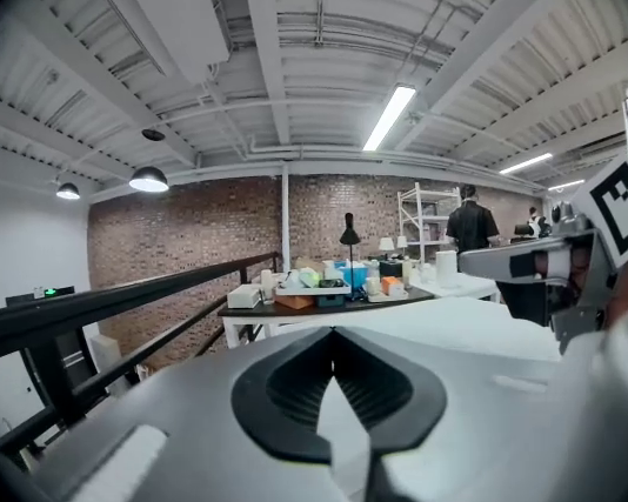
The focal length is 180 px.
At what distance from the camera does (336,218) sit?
3.115 m

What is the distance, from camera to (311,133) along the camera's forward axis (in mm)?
2659

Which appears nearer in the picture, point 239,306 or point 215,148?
point 239,306

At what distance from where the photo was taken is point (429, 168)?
3086mm

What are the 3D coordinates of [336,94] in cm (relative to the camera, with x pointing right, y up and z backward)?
(26.5, 200.2, -179.4)

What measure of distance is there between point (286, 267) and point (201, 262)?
5.371ft

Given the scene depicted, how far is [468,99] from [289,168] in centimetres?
307.8

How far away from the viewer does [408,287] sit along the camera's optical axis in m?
1.091

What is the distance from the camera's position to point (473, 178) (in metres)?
3.078

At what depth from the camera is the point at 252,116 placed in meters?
2.150

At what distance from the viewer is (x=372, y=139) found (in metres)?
1.918

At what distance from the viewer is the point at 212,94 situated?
1.376 metres

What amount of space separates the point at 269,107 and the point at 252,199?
5.144 feet

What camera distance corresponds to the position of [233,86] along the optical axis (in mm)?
1527

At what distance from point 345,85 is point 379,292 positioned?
91.77 inches

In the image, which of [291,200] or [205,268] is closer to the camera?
[205,268]

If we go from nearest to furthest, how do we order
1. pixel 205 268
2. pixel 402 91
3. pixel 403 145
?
pixel 205 268
pixel 402 91
pixel 403 145

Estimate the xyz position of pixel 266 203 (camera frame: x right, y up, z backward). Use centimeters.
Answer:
(-86.0, 83.8, -308.5)

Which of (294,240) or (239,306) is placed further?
(294,240)

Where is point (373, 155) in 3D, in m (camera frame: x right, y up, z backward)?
(1.012, 1.644, -2.719)

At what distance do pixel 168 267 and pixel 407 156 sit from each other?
5.016m

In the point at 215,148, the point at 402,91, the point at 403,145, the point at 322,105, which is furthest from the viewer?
the point at 215,148

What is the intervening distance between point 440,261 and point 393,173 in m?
2.724
